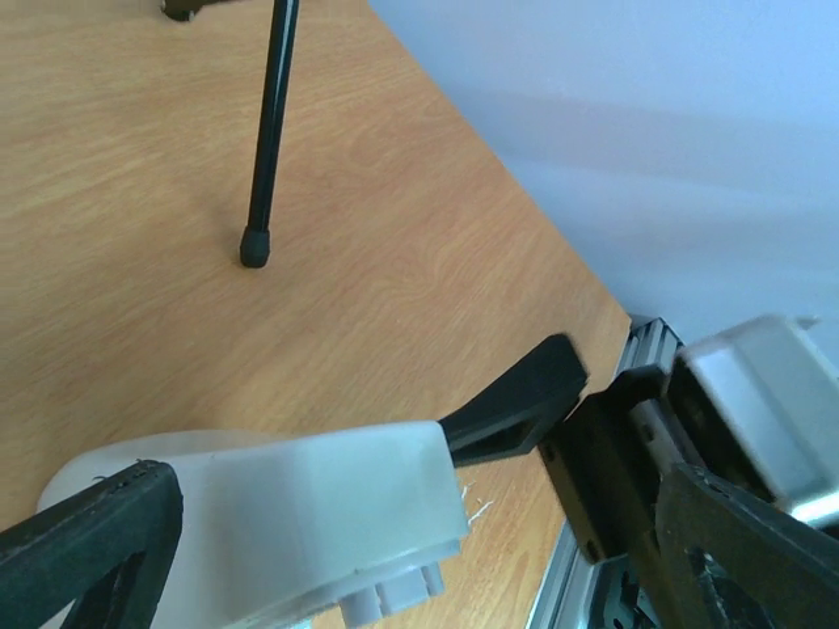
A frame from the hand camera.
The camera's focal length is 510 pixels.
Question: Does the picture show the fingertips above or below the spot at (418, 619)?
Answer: In the picture, the fingertips are above the spot at (418, 619).

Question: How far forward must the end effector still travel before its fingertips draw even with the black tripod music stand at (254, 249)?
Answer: Looks like 23.2 cm.

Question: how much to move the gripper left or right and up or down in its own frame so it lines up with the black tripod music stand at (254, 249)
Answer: Move the gripper 10.5 cm to the left and 3.3 cm down.

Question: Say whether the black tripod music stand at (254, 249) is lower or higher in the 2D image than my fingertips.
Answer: In the 2D image, the black tripod music stand at (254, 249) appears higher than the fingertips.

